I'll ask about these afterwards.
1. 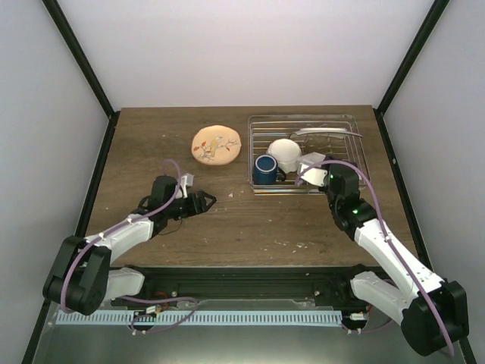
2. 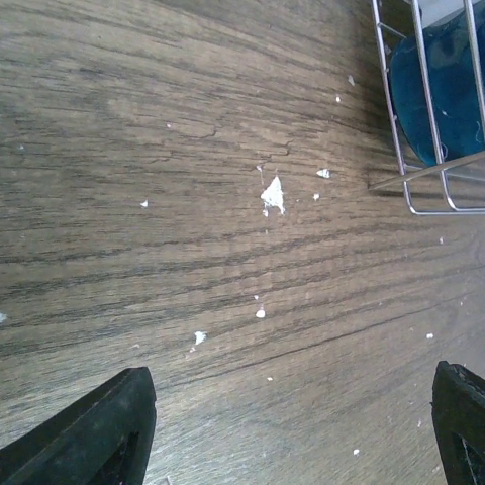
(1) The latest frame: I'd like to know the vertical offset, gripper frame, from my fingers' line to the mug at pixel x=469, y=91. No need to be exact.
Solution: up: 2 in
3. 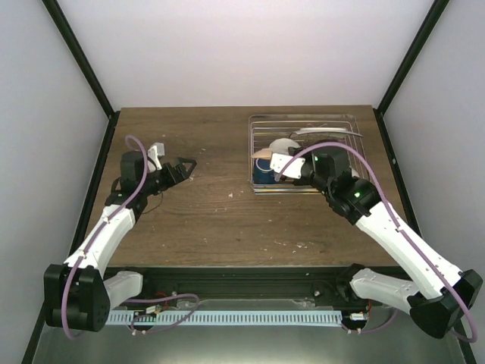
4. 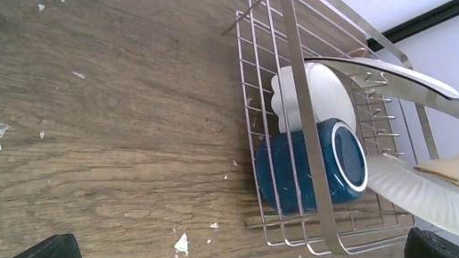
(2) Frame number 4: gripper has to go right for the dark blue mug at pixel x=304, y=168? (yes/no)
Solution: yes
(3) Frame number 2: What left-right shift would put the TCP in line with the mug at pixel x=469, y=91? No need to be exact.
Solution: right: 4 in
